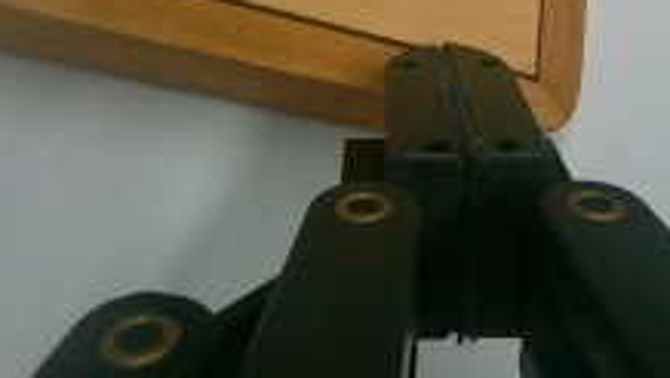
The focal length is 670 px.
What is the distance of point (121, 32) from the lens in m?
0.100

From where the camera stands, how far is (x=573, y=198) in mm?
71

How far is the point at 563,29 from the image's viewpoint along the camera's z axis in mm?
116

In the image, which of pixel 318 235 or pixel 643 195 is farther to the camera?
pixel 643 195

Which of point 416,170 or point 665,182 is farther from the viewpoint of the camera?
point 665,182

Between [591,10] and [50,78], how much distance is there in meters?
0.110

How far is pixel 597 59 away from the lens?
0.458 ft

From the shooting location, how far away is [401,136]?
0.080 meters

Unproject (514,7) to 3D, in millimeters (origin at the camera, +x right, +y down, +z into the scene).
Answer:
(32, -32, 114)

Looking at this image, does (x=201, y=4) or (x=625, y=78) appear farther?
(x=625, y=78)

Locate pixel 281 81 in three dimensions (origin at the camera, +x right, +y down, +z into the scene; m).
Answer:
(-0.009, -0.018, 0.109)

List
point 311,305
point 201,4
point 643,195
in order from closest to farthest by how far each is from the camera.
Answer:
point 311,305 → point 201,4 → point 643,195

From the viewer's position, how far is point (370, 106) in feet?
0.346

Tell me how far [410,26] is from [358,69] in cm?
1.2

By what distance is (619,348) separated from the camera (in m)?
0.054

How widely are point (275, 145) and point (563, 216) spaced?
0.064 m

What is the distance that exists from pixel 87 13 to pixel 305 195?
0.046 meters

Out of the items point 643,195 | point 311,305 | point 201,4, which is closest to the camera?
point 311,305

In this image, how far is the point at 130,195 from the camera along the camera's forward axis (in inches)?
4.52

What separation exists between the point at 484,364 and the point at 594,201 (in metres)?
0.058

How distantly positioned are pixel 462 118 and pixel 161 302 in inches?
1.65

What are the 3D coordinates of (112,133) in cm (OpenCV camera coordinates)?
(-3.7, -1.0, 11.6)

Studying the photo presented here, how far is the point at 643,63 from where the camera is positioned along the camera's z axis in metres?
0.142
